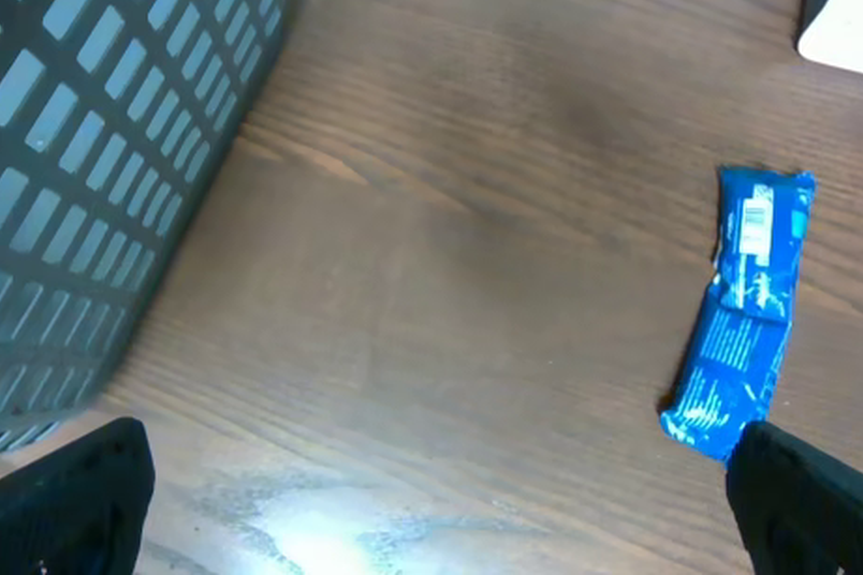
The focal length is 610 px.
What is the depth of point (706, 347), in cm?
37.6
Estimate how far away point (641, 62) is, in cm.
45.0
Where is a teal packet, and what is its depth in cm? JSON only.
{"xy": [745, 315], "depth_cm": 37.6}
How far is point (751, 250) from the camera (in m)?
0.384
